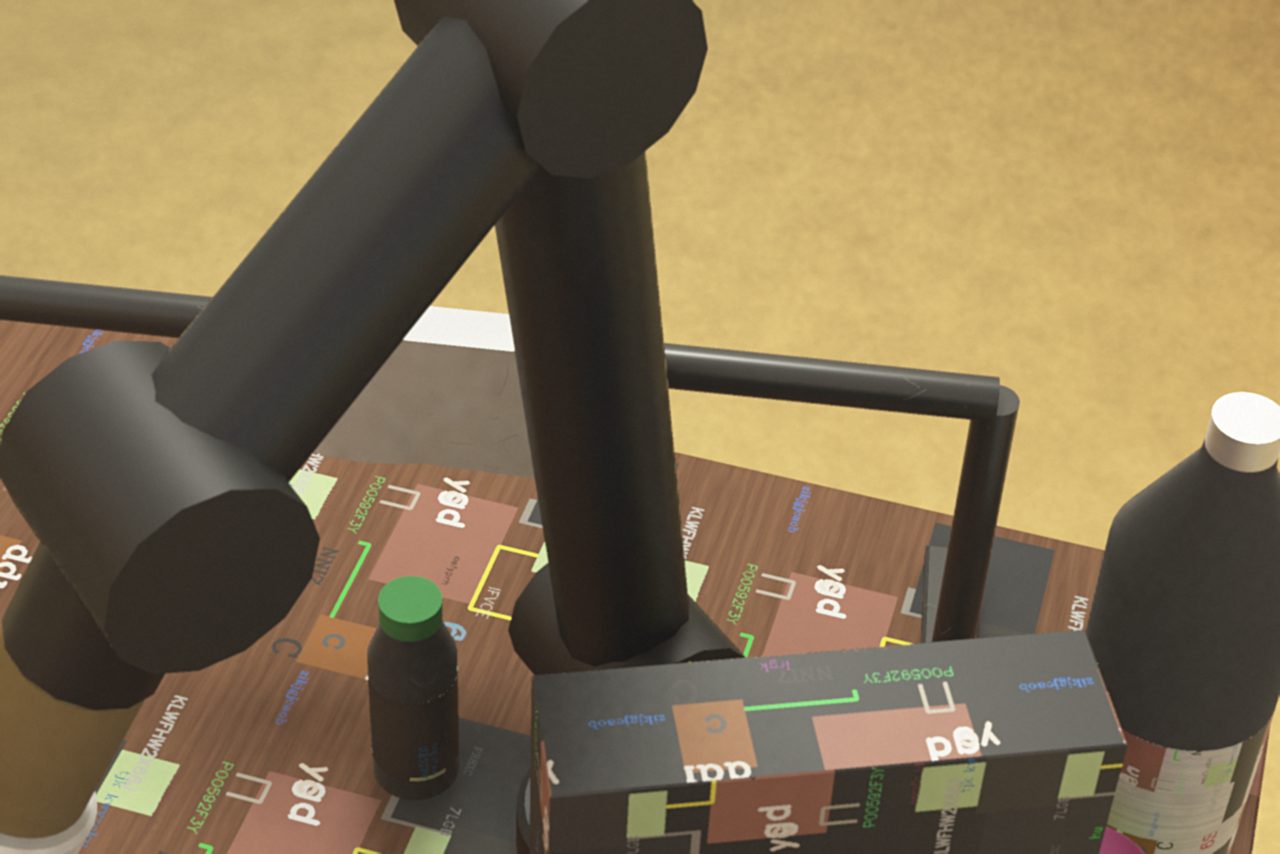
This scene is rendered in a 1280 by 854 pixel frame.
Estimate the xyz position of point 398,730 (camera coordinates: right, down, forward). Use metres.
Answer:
(-0.116, 0.146, 1.218)

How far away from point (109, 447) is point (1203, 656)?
0.48 m

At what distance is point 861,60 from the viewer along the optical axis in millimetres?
3038

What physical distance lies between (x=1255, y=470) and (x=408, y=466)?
0.56m

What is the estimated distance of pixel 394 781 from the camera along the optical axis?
124.7 cm

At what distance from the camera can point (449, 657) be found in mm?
1203

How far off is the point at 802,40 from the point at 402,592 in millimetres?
1977

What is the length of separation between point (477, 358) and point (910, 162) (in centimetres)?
175.9

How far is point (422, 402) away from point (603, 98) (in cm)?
38.9

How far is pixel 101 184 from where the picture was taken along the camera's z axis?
2809 mm

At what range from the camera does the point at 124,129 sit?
2.88m

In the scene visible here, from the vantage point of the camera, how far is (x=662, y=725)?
2.963ft

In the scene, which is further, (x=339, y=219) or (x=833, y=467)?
(x=833, y=467)

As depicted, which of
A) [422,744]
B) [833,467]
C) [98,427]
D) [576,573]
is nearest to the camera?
[98,427]

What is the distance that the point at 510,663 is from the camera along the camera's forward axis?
132.1 cm

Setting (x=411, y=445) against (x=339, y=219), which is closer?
(x=339, y=219)

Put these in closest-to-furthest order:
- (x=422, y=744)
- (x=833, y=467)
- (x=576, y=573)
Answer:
(x=576, y=573) < (x=422, y=744) < (x=833, y=467)

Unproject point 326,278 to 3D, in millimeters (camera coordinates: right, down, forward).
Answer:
(-102, -48, 827)

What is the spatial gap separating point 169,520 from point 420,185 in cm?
14.0

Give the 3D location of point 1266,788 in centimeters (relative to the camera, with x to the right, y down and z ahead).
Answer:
(55.5, 32.0, 224.4)

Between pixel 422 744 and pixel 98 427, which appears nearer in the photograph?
pixel 98 427

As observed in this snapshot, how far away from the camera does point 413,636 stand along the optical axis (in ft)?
3.88

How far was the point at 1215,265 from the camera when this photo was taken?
9.114 ft
